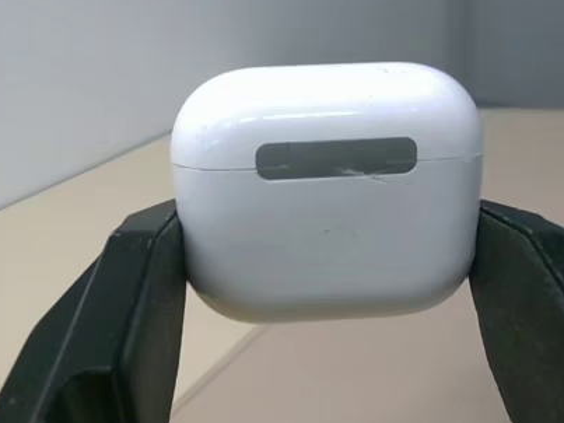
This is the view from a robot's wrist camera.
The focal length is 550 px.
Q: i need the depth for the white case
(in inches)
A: 3.3 inches.
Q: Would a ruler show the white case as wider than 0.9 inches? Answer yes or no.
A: Yes.
